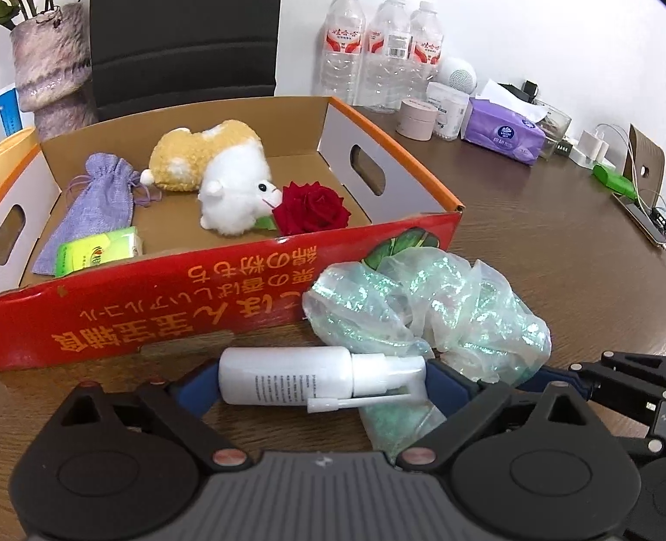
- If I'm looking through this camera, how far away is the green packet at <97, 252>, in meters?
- 0.175 m from the camera.
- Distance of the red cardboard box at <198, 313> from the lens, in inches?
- Depth: 6.0 in.
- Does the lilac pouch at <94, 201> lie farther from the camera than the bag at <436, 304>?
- Yes
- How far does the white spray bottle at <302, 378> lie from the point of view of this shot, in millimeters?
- Estimated at 128 mm.
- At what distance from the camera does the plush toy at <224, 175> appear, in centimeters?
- 21.9 cm.
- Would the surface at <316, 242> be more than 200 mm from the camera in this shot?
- No
